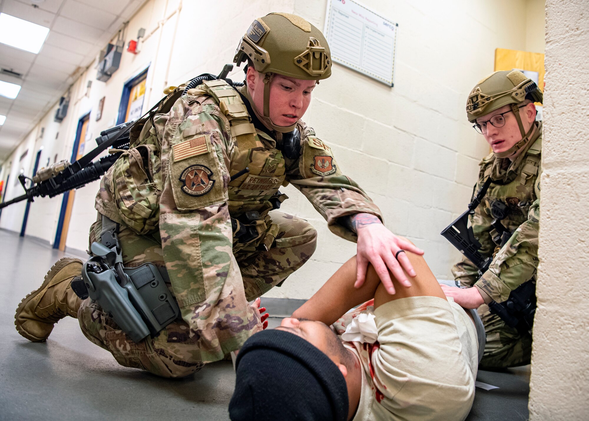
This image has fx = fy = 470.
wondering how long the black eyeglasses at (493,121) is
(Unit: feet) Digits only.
0.6
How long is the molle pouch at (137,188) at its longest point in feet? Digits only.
0.7
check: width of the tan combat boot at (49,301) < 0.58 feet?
Yes.
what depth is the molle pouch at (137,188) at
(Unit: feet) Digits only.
3.7
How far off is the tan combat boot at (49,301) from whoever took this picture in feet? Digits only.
3.9
